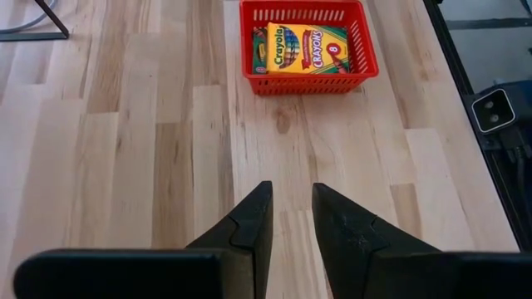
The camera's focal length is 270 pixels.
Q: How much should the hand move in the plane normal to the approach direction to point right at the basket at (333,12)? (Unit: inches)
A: Right 2.9 in, then up 4.2 in.
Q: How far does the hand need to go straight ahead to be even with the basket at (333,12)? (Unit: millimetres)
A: 287 mm.
